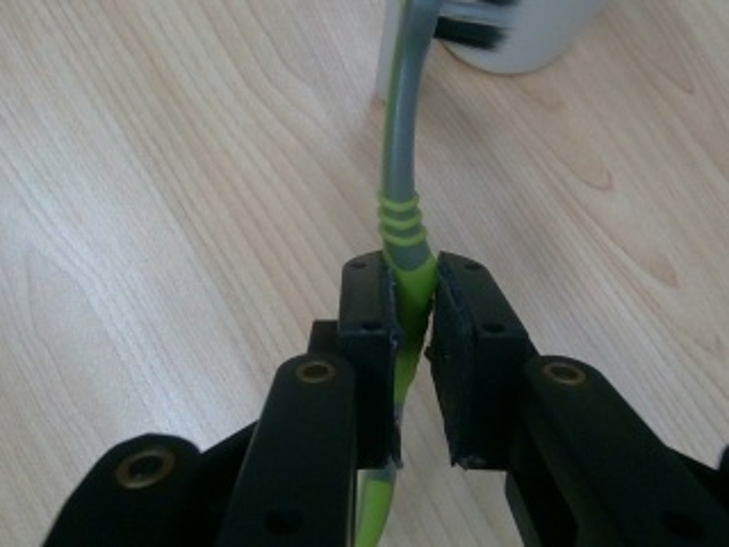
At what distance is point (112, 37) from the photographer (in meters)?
0.207

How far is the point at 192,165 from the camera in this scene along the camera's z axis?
0.666 feet

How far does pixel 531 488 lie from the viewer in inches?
2.73

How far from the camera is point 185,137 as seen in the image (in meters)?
0.204

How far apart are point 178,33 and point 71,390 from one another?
15.3cm

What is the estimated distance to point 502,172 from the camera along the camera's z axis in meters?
0.216

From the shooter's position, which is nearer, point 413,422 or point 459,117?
point 413,422

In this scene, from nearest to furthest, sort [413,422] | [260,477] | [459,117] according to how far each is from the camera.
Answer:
[260,477] → [413,422] → [459,117]

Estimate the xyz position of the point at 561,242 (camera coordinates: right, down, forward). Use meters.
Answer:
(0.085, -0.013, 0.214)

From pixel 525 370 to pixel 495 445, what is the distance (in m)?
0.015

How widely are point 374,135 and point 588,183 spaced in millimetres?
97

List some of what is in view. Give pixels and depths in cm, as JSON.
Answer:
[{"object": "white mug", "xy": [534, 30], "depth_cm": 18.9}]

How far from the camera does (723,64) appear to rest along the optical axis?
0.234 m

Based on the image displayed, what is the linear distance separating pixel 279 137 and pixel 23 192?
104 millimetres

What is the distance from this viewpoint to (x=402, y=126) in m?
0.079

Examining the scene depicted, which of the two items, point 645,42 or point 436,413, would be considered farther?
point 645,42

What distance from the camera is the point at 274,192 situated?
0.205 meters

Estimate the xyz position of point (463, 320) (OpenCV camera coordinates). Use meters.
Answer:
(0.016, 0.007, 0.079)
